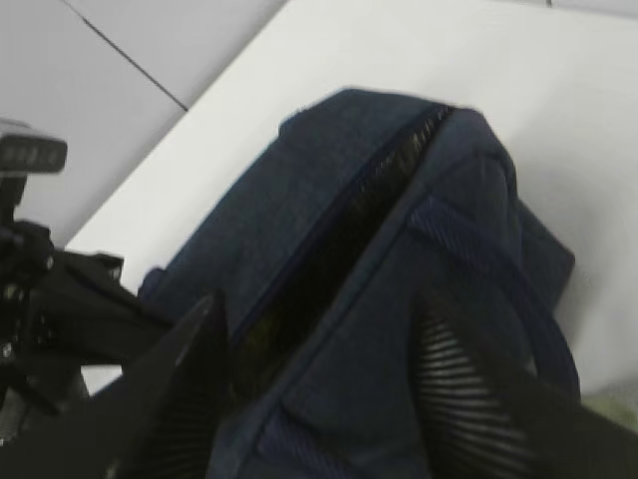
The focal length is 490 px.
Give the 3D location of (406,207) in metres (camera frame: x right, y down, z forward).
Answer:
(0.034, -0.006, 0.198)

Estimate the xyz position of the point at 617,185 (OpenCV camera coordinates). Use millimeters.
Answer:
(208, -25, 346)

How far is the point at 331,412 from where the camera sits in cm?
19.0

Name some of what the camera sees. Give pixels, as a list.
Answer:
- bag (325, 308)

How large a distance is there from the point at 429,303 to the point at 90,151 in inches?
28.33

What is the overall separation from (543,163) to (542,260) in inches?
4.34

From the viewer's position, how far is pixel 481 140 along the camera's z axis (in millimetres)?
221

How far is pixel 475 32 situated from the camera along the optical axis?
1.659 ft

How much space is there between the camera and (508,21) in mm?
487

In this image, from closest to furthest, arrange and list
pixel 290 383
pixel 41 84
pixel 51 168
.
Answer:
pixel 290 383, pixel 51 168, pixel 41 84

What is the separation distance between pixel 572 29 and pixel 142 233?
21.83 inches

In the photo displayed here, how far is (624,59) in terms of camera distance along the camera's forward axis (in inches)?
15.57

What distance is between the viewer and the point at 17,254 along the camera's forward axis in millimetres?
257

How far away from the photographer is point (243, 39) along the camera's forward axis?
0.771m

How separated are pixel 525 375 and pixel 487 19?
502 mm

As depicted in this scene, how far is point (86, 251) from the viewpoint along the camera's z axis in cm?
73.1

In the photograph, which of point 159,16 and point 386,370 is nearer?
point 386,370
